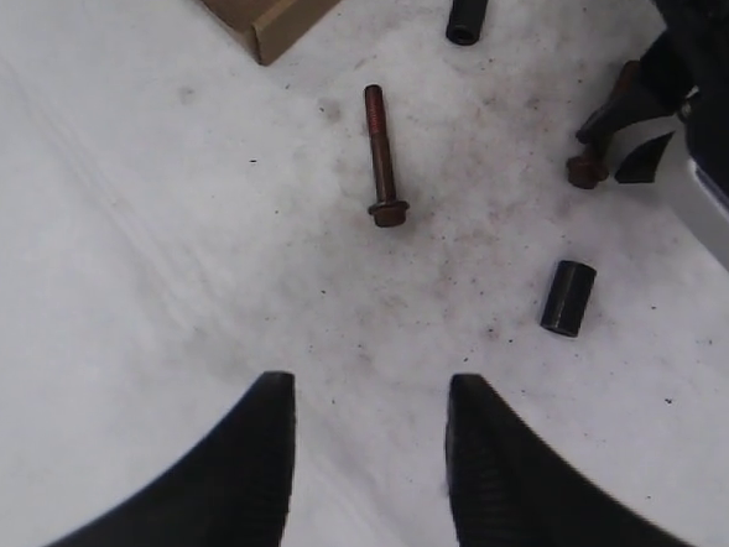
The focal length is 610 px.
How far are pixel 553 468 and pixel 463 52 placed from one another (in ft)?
0.901

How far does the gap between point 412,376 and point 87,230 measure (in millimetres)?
177

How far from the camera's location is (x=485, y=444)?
0.303 ft

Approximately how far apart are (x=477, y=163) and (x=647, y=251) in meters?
0.096

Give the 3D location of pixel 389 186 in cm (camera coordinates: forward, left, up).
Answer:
(30.0, -1.2, 4.3)

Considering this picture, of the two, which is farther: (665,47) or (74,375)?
(74,375)

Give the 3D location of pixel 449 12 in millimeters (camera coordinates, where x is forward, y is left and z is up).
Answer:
(311, -44, 135)

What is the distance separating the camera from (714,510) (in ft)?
0.973

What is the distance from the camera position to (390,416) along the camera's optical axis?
29.9 cm

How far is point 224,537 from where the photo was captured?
2.66 inches

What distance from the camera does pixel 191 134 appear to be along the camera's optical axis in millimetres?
312

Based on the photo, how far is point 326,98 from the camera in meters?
0.314

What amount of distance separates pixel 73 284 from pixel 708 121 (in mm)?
278

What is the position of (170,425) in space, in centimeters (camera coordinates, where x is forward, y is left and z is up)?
(29.7, 9.2, -7.2)

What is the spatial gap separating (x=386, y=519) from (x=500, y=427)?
21.8 cm

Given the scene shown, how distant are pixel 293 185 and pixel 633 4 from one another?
204 millimetres

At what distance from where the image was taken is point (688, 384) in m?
0.302

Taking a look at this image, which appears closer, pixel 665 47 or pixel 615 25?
pixel 665 47

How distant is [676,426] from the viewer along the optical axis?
0.300 m

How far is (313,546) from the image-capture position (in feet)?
0.958
